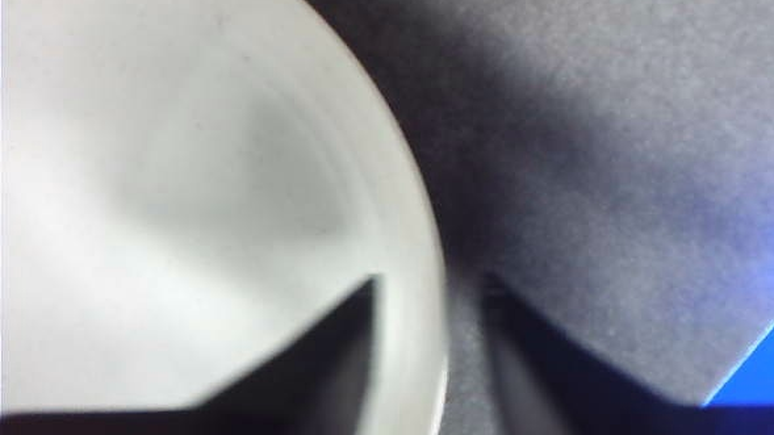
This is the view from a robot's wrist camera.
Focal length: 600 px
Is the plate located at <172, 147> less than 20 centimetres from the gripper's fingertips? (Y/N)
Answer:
Y
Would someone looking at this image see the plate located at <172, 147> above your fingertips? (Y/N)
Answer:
Y
